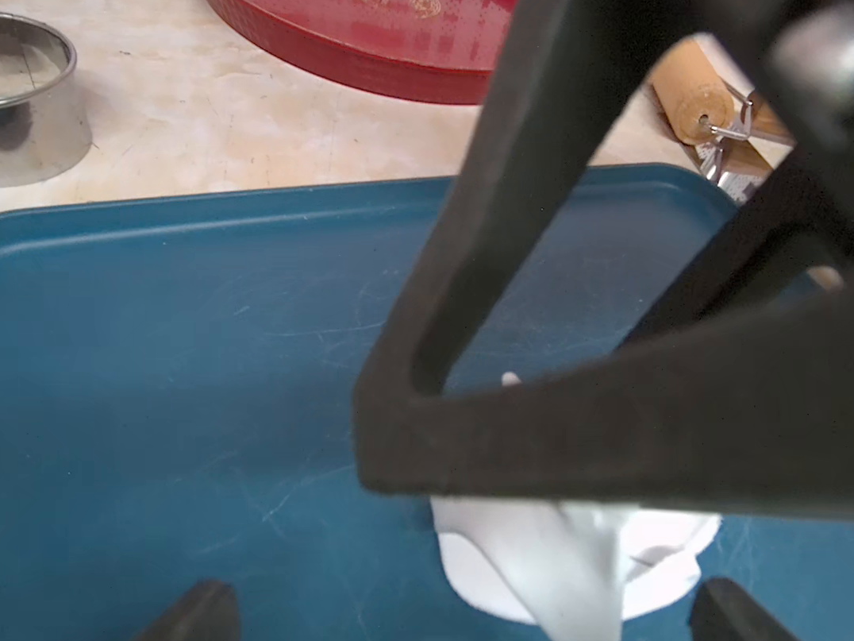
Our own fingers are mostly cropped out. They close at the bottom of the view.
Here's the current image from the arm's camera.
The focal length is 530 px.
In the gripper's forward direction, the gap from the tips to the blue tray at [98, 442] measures 6.1 centimeters.
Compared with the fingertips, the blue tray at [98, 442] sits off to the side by 10.6 centimeters left.
